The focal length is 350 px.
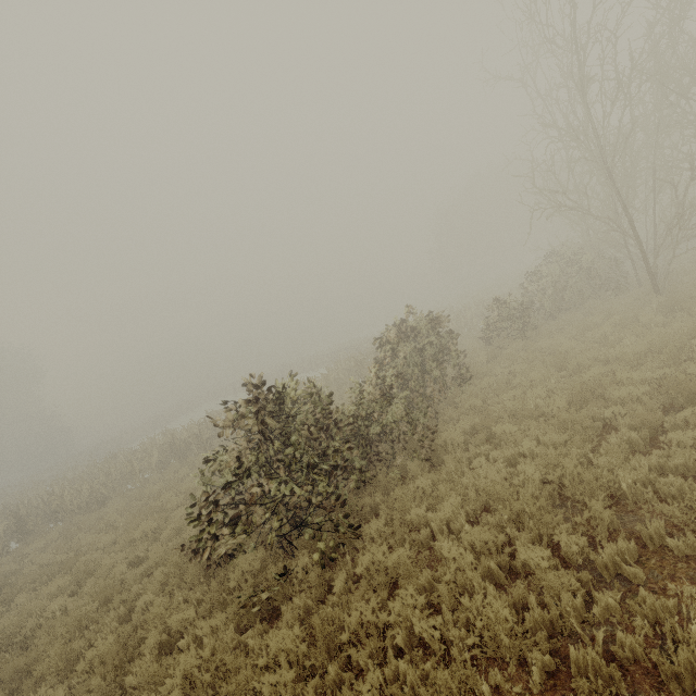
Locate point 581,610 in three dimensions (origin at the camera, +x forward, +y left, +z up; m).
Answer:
(3.94, -2.64, -2.97)

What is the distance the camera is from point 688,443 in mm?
5520

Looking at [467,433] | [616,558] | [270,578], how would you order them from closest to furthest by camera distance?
[616,558] < [270,578] < [467,433]

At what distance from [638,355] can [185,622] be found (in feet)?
38.3

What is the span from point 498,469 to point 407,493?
6.27 feet

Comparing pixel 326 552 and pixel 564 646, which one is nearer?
pixel 564 646

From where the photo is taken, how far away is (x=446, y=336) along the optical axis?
41.5 ft

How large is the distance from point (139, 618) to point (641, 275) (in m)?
22.7

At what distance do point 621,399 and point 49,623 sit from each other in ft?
44.6

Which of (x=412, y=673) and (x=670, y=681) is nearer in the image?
(x=670, y=681)

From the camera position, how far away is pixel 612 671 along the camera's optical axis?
3.20 metres

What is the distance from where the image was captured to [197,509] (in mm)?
11031

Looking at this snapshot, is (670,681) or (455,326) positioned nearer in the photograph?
(670,681)

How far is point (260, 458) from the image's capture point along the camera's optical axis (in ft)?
21.7

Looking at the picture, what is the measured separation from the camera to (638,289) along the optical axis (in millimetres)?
13445

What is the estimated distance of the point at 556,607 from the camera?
3961mm

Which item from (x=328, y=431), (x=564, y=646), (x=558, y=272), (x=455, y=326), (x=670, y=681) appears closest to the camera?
(x=670, y=681)

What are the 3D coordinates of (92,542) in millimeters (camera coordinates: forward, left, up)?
(11453, 8393, -6389)

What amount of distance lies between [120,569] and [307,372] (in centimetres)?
3156

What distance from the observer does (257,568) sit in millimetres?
6656

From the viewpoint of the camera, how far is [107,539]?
11.4 m
